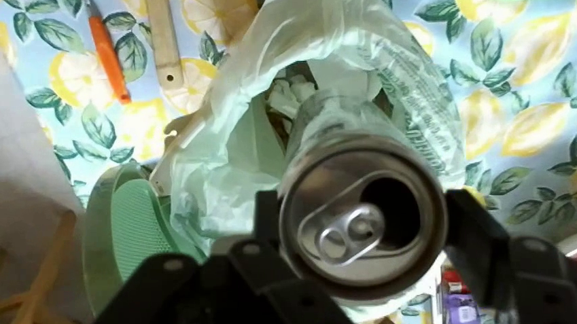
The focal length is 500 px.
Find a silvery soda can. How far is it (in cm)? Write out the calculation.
Pixel: (362, 211)
Edge pixels: (280, 186), (447, 223)
Apparent size = √((447 - 280)² + (223 - 186)²) = 171 px
True size ≈ 5.4 cm
Distance from the camera = focal length · true size / apparent size = 500 · 5.4 / 171 = 15.8 cm
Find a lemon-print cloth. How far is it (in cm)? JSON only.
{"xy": [558, 64], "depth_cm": 55.0}
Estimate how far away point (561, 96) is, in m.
0.57
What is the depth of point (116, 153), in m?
0.62
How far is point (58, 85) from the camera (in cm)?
57.1
